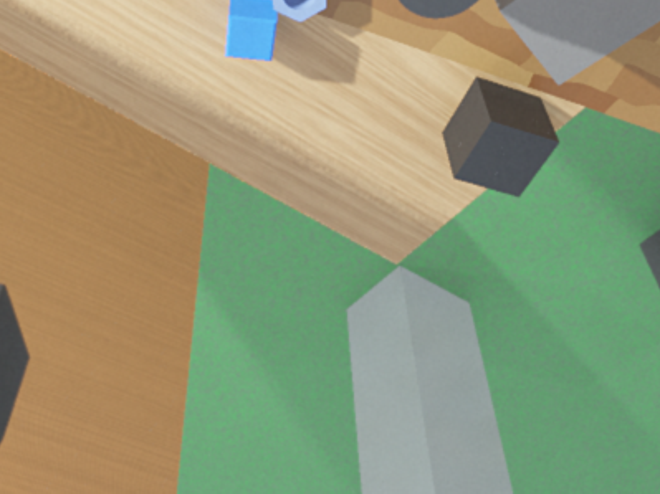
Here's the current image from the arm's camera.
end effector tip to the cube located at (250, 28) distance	28 centimeters
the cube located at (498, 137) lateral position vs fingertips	right by 9 centimeters
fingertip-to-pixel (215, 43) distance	32 centimeters
